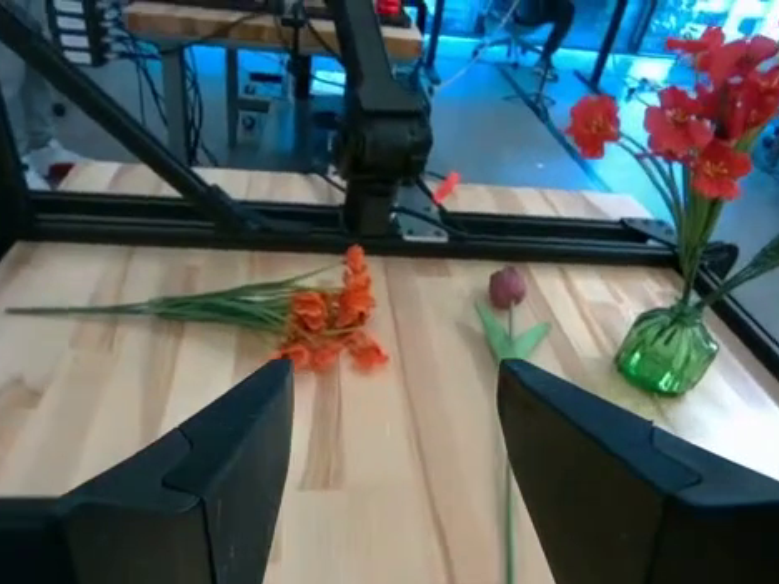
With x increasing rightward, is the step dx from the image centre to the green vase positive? Yes.
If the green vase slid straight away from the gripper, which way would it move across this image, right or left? Right.
